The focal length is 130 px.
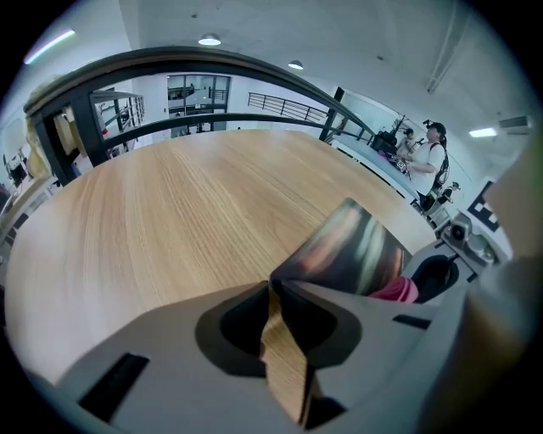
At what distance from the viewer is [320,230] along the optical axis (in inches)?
6.42

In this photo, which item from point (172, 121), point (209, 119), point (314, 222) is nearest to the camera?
point (314, 222)

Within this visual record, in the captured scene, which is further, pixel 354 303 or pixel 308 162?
pixel 308 162

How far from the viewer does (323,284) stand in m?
0.12

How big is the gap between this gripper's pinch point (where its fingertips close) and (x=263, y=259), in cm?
2.3

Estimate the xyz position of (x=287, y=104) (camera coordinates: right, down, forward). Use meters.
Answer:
(0.701, -4.814, 4.376)

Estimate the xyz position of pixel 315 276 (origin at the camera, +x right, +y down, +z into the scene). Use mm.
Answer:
(45, 61, 120)

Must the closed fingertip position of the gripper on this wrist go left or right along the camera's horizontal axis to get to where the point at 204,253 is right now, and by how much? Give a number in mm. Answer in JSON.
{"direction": "left", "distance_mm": 71}

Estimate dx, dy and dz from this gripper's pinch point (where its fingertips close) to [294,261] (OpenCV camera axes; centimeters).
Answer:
(1.7, -0.7, 1.8)

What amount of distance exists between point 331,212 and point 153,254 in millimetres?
238

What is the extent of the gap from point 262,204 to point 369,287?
0.17m

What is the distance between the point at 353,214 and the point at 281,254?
0.538ft

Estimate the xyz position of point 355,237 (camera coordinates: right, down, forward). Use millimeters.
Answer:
(127, 31, 170)

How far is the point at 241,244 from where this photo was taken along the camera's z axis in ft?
0.42

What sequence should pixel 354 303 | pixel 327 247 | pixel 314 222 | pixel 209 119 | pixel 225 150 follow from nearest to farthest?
pixel 354 303
pixel 327 247
pixel 314 222
pixel 225 150
pixel 209 119

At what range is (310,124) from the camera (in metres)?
0.79

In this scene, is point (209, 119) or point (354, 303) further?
point (209, 119)

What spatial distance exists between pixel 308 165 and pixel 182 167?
0.27m

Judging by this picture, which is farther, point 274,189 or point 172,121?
point 172,121

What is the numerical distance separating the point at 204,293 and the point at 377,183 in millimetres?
559

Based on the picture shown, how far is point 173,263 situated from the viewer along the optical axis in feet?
0.32

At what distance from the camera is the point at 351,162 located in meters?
0.45

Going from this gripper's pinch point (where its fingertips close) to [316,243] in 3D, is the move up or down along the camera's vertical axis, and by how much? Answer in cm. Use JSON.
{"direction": "up", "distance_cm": 2.1}

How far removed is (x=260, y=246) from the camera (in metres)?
0.13

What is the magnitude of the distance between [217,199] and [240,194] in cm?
3.3

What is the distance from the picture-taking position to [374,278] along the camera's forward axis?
0.427 ft

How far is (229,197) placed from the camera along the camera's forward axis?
0.17 m
